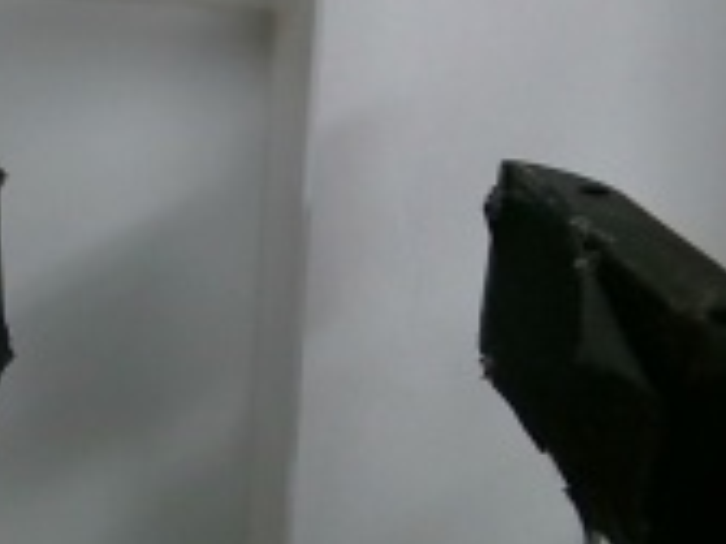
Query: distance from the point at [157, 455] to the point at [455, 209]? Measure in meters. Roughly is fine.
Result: They're about 0.06 meters apart.
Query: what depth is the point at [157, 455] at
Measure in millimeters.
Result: 141 millimeters or so.
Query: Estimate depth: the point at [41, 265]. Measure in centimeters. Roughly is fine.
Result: Estimated at 13 centimeters.
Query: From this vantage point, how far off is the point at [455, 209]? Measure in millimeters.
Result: 154 millimeters from the camera.
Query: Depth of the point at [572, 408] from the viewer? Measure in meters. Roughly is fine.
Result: Somewhere near 0.09 meters.
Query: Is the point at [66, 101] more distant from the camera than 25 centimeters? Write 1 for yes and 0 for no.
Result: 0
